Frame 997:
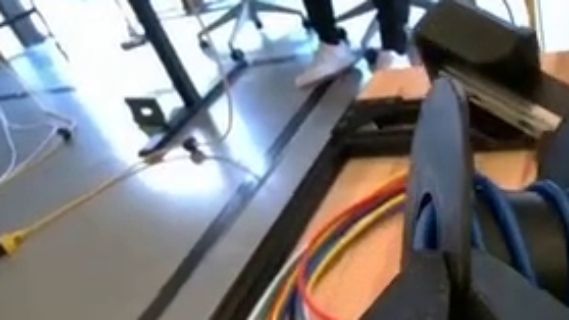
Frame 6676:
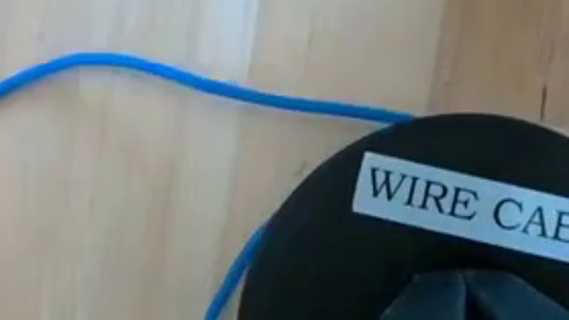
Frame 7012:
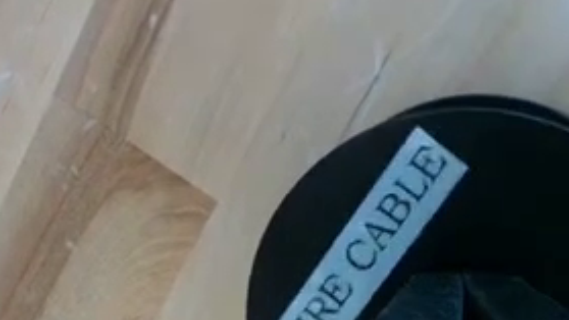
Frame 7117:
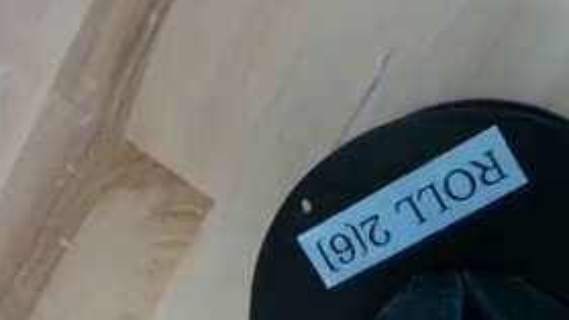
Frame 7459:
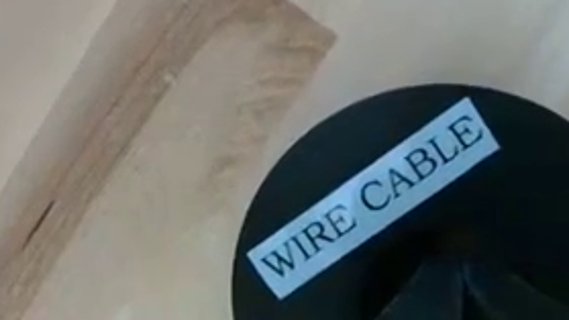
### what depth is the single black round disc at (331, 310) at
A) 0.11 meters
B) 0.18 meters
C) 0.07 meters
A)

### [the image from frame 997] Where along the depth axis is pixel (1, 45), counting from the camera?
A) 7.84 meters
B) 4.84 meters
B)

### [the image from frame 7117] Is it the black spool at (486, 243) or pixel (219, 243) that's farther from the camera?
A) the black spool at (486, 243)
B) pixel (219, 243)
B)

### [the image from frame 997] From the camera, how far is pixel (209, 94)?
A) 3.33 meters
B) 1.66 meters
A)

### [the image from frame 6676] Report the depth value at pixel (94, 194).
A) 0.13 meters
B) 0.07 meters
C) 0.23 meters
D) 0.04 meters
A)

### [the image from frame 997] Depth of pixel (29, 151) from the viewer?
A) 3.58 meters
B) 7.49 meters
A)

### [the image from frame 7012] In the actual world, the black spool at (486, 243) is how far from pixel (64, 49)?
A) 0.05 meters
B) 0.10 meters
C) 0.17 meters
B)

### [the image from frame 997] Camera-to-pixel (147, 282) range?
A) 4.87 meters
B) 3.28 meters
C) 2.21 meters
C)

